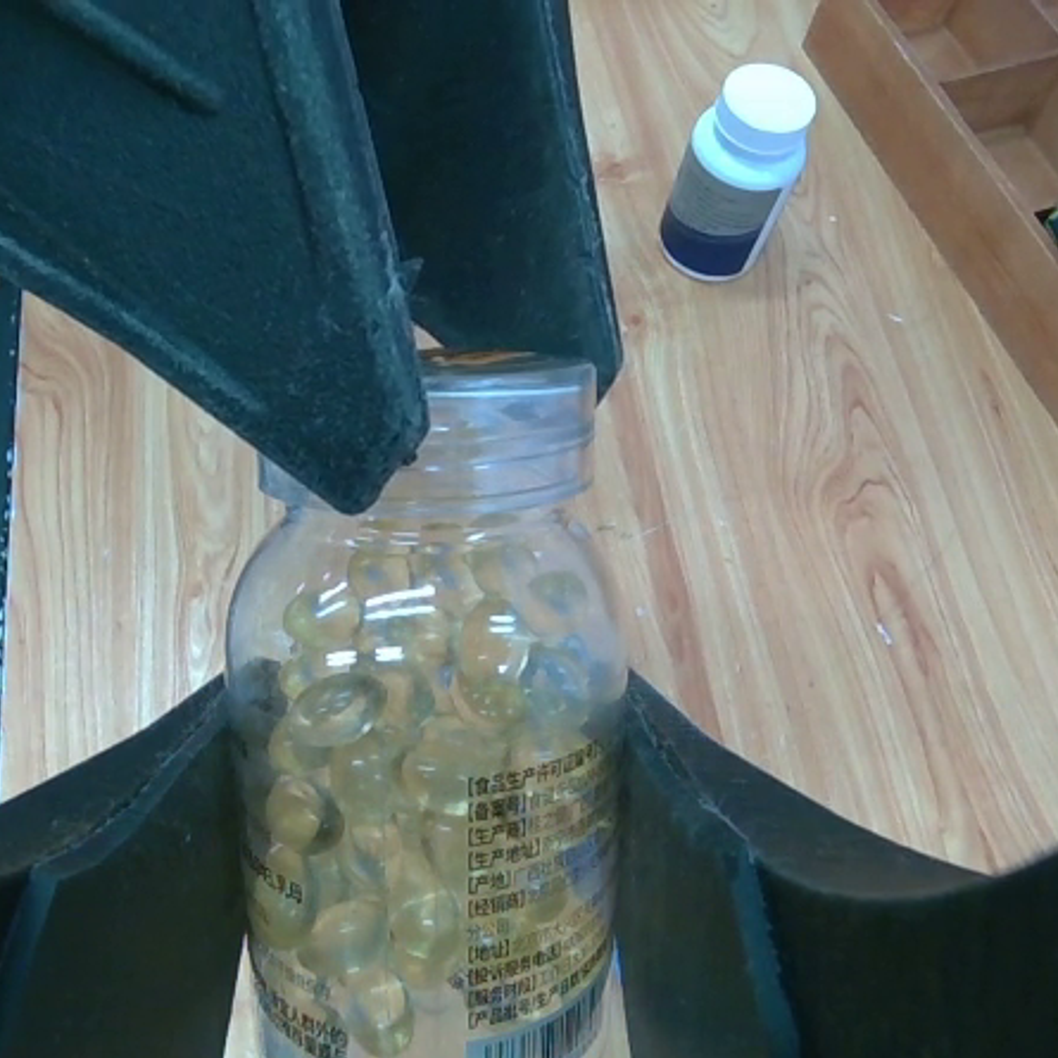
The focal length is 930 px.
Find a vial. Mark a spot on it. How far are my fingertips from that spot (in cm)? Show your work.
Where the fingertips would meet: at (435, 686), depth ≈ 14.9 cm
Vial: at (745, 160), depth ≈ 38.5 cm
Ahead = object depth − fingertip depth = 38.5 − 14.9 = 23.6 cm
Right of the fingertips ≈ 11.9 cm
Down from the fingertips ≈ -18.9 cm
Total distance = √(ahead² + right² + down²) = √(23.6² + 11.9² + (-18.9)²) = 32.5 cm
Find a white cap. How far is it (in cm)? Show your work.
Position in the image: (764, 108)
Edges: (722, 94), (810, 124)
Size in pixels = √((810 − 722)² + (124 − 94)²) = 93 px
Actual size ≈ 3.7 cm
Depth = focal length × actual size ÷ size in pixels = 930 × 3.7 ÷ 93 = 37.0 cm
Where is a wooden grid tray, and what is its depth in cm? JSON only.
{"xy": [983, 101], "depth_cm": 47.4}
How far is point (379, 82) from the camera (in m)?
0.125
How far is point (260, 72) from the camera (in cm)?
7.4
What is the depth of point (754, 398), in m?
0.423
